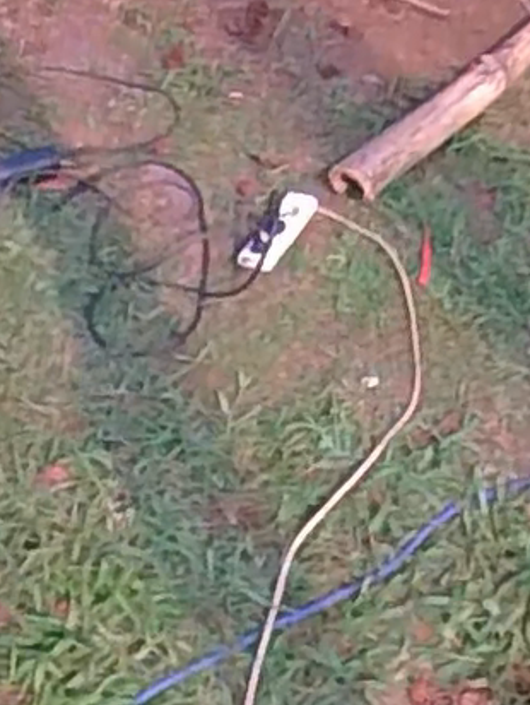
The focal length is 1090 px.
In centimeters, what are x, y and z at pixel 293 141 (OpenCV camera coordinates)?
(5.5, -42.2, 216.7)

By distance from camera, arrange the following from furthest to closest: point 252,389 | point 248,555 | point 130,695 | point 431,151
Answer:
point 431,151, point 252,389, point 248,555, point 130,695

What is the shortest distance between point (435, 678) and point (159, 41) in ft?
4.978

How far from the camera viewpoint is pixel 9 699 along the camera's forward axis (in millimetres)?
1275

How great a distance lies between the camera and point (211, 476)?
1.511 meters

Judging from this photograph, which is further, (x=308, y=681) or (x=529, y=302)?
(x=529, y=302)

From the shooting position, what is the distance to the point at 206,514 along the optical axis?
147.2cm

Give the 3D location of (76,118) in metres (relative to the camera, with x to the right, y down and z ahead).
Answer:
(-0.377, -0.465, 2.145)

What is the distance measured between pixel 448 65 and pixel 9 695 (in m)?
1.587

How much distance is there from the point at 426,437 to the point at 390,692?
403mm

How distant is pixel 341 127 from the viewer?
2.184m

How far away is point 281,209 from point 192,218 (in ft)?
0.524

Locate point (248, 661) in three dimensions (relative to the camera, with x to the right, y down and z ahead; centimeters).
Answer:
(-2.0, 37.7, 133.1)

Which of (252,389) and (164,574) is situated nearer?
(164,574)

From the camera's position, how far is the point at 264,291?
70.51 inches

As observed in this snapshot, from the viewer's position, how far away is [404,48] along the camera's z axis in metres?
2.341

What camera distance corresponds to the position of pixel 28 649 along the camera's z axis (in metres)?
1.310

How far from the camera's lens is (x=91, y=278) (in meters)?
1.772

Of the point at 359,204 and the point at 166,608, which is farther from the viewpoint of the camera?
the point at 359,204

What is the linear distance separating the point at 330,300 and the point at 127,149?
52.5cm

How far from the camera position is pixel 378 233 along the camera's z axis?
1913 mm

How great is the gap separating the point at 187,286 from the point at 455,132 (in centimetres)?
67.4

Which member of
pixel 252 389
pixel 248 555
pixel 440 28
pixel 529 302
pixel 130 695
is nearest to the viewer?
pixel 130 695
